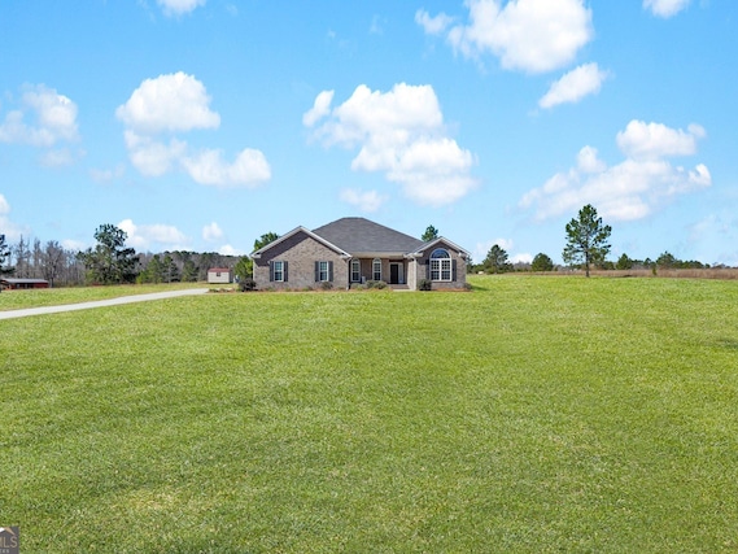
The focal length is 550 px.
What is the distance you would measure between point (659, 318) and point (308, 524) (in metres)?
21.9

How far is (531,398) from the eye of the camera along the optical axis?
12631 millimetres

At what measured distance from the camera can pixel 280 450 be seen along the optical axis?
9.47 m

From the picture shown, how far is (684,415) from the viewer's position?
1190 centimetres

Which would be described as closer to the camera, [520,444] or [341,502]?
[341,502]

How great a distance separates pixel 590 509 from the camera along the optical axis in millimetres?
7762

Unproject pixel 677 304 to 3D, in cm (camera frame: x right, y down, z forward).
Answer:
(1564, 139, 2858)

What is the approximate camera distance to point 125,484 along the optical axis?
821 cm

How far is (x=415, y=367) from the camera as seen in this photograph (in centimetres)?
1503

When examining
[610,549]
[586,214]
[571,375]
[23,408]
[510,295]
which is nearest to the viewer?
[610,549]

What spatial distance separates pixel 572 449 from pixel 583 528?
272cm

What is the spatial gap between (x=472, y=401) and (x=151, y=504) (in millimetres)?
7114

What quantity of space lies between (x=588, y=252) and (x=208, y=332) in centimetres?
4840

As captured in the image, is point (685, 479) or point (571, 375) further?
point (571, 375)

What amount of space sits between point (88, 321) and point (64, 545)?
58.3 ft

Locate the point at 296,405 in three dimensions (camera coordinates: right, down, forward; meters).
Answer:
(-1.57, 2.78, 11.91)

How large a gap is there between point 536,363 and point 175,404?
9.73 m

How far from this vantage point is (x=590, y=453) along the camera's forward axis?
973 centimetres

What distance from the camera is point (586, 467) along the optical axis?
359 inches

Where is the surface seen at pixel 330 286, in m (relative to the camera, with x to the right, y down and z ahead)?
(-2.62, 0.62, 36.93)

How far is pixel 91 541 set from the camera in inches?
266

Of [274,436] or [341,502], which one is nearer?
[341,502]

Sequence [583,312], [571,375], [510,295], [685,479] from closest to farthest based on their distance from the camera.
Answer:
[685,479] → [571,375] → [583,312] → [510,295]
